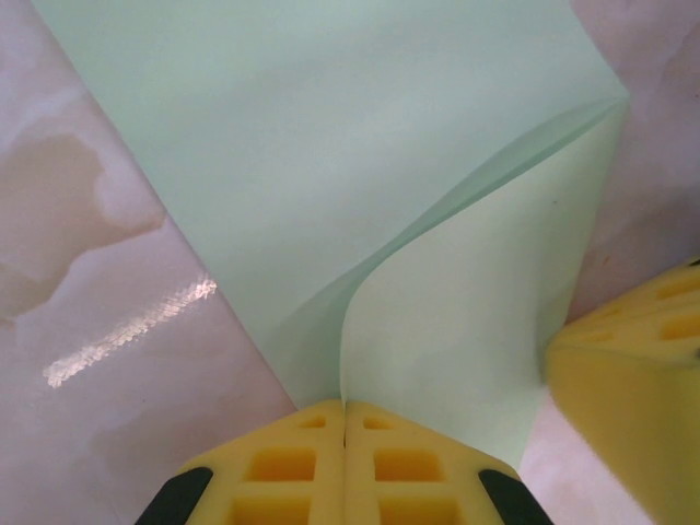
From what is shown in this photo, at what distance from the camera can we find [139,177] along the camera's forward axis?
85 millimetres

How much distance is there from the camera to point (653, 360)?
0.061 m

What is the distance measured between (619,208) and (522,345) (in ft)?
0.132

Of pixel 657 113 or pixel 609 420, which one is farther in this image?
pixel 657 113

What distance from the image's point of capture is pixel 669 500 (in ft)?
0.208

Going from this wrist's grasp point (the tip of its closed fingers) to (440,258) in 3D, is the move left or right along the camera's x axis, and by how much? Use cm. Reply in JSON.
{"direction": "right", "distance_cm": 2.1}

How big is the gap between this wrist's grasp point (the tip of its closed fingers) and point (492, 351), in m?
0.037

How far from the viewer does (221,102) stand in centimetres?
8.6

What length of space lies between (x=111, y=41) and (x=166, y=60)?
0.035 feet

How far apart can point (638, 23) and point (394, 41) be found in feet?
0.192

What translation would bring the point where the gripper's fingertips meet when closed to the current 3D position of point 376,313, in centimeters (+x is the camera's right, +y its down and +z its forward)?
(0.7, -2.4, 0.0)

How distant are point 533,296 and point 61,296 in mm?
101

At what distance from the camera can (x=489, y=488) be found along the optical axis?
0.195 feet

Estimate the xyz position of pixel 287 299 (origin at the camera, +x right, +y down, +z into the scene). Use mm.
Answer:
(-12, 7, 91)

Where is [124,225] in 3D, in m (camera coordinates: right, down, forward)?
(-0.044, -0.008, 0.086)

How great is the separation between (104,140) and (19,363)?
0.047 m

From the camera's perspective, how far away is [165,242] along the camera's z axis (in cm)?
8.7

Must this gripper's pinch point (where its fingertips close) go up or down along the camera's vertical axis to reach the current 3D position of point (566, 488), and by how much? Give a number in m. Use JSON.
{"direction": "down", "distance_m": 0.020}

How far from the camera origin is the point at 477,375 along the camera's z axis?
98 mm

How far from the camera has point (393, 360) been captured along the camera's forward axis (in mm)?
95

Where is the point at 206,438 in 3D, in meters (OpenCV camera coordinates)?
(-0.029, 0.037, 0.091)

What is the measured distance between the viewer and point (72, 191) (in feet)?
0.274

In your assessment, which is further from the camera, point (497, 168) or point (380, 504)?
point (497, 168)

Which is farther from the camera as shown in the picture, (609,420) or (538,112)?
(538,112)
